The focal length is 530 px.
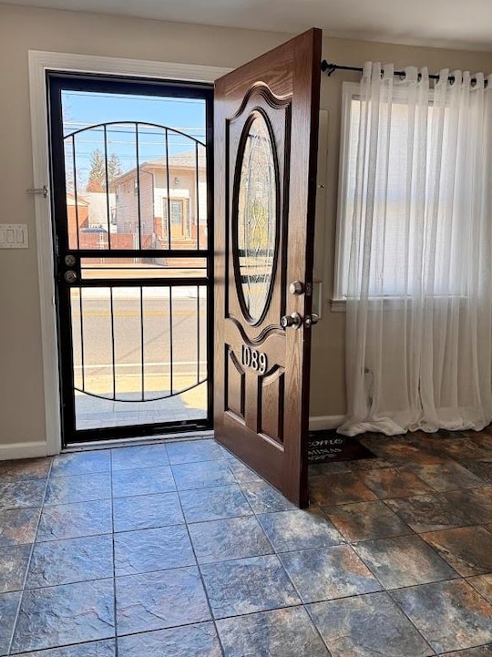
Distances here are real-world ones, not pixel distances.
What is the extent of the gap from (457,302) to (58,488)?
8.40 feet

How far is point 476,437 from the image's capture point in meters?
3.38

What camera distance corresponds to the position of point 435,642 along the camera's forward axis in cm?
170

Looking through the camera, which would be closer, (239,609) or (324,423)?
(239,609)

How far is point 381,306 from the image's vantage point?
10.7 feet

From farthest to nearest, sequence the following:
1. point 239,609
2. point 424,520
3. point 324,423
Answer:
point 324,423 > point 424,520 > point 239,609

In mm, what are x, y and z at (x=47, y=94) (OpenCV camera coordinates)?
(-1048, -1239, 2780)

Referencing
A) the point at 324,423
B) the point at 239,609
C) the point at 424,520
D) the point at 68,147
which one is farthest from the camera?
the point at 324,423

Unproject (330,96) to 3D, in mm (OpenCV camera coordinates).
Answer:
(499, -1377, 3108)

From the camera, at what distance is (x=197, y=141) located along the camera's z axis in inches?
122

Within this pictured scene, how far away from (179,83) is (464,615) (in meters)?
2.85

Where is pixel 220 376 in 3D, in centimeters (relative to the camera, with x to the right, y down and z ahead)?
(-15, 29, 315)

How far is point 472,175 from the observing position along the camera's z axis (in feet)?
10.6

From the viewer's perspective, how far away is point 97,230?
3031mm

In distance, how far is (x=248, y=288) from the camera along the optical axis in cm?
283

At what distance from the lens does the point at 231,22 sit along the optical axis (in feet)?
9.35

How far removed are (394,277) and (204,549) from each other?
6.50 ft

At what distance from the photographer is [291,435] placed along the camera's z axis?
248cm

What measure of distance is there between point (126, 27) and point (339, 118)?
4.23ft

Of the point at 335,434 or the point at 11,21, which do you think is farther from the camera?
the point at 335,434

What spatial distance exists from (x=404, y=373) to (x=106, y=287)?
1940 millimetres

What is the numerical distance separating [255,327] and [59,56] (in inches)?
67.6

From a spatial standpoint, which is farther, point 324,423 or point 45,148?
point 324,423
